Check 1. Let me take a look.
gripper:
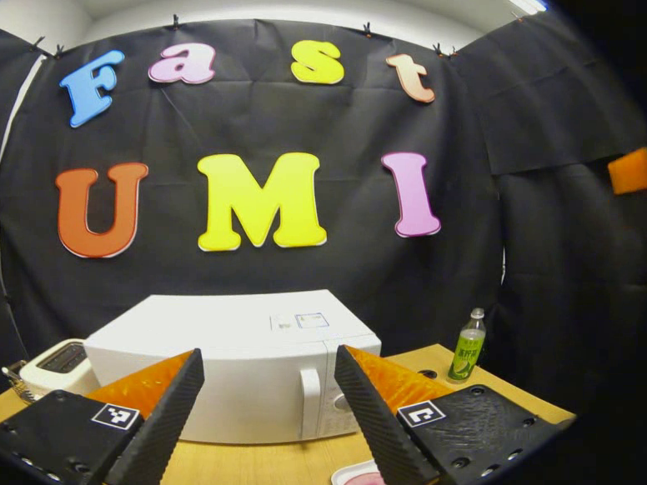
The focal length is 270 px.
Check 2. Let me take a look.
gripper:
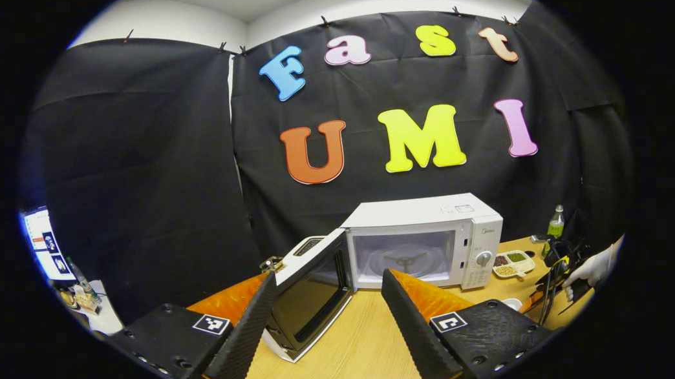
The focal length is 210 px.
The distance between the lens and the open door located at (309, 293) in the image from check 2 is 0.350m.
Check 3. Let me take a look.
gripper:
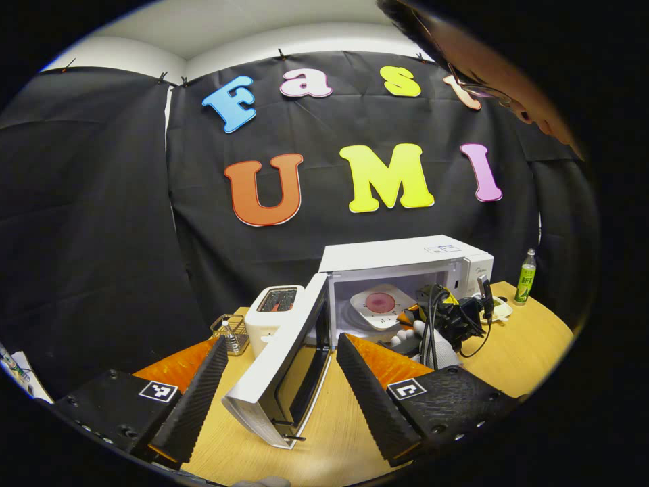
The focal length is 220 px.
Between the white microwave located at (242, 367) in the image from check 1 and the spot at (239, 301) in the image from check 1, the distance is 0.212m.
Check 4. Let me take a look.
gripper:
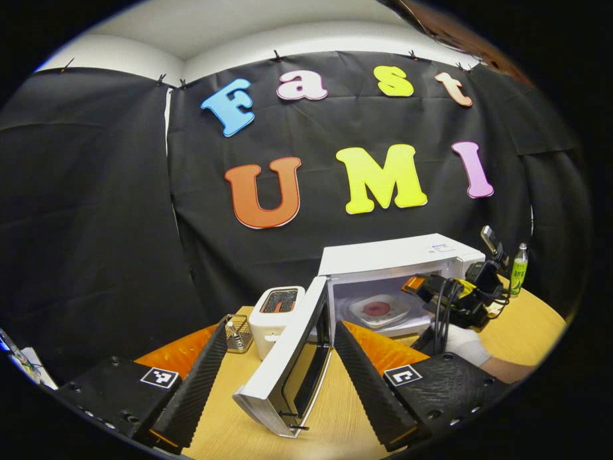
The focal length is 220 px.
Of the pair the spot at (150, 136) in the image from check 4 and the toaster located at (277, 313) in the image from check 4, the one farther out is the spot at (150, 136) in the image from check 4.
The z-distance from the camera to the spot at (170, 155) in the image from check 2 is 0.648m.
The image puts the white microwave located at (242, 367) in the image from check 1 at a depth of 0.265m.
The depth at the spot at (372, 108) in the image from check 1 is 0.763m.
